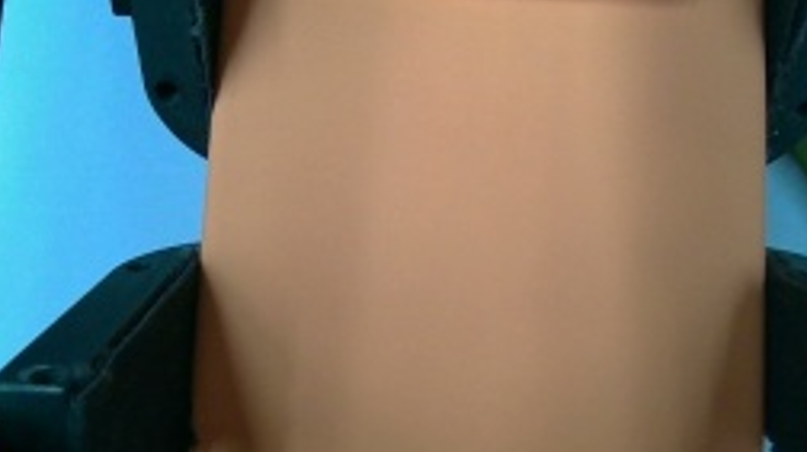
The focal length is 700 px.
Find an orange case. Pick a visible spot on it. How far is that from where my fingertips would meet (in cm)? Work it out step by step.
Where the fingertips would meet: pixel (462, 271), depth ≈ 11.2 cm
Orange case: pixel (478, 367), depth ≈ 7.9 cm
Ahead = object depth − fingertip depth = 7.9 − 11.2 = -3.3 cm
Right of the fingertips ≈ -0.1 cm
Down from the fingertips ≈ 0.9 cm
Straight-line distance = √(ahead² + right² + down²) = √((-3.3)² + (-0.1)² + 0.9²) = 3.4 cm
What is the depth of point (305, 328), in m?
0.08
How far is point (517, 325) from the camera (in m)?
0.08
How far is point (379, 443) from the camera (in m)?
0.08
